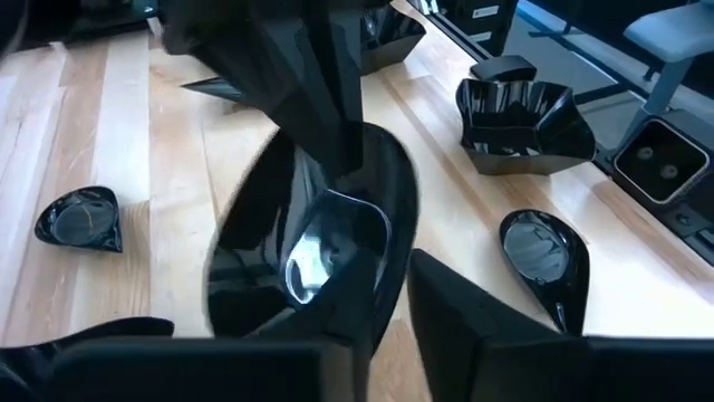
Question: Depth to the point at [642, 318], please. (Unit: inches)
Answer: about 7.8 inches

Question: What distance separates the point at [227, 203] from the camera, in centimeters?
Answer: about 25.7 centimeters

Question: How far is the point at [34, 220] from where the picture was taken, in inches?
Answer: about 9.9 inches

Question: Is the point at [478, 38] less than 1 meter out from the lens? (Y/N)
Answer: Y

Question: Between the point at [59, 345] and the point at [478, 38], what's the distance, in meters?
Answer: about 0.667 meters

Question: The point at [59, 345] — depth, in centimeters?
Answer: about 16.4 centimeters

